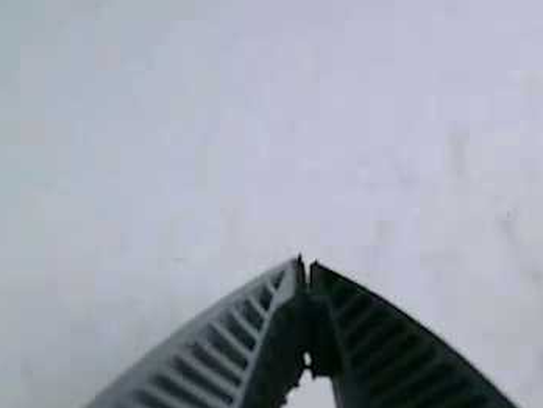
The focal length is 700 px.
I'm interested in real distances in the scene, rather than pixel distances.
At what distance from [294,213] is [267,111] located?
5.8 cm

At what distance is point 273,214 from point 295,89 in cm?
6.6

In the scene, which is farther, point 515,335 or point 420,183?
point 420,183

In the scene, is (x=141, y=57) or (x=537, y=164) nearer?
(x=537, y=164)

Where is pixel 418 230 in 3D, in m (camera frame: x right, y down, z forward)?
(0.053, 0.010, 0.251)

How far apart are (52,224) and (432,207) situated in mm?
163

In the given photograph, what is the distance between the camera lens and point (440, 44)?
299mm

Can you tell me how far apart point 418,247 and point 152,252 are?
0.106m

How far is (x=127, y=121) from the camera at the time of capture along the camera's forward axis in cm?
33.7

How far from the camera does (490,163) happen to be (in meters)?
0.256

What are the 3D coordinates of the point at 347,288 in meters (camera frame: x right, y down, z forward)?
(0.014, 0.015, 0.126)

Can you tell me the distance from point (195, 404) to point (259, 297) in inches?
1.17

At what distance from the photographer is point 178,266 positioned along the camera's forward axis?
0.278m

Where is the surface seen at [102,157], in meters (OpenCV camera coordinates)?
(-0.076, -0.022, 0.328)

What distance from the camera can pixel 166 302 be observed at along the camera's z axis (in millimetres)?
271

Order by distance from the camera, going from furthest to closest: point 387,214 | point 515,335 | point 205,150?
point 205,150, point 387,214, point 515,335

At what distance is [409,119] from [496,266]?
2.99 inches

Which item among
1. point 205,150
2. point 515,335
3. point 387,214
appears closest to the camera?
point 515,335

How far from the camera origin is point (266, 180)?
0.288 m

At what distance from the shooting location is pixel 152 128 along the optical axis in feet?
1.077

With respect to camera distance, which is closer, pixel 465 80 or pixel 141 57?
pixel 465 80

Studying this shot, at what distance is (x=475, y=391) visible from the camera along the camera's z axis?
0.316ft

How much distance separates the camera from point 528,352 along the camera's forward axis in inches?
8.44
